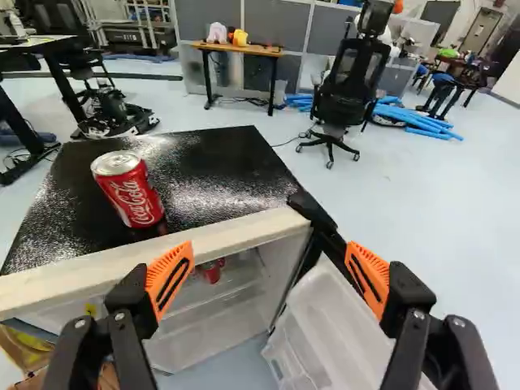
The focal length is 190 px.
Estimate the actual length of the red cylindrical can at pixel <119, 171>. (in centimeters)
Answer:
11.4 cm
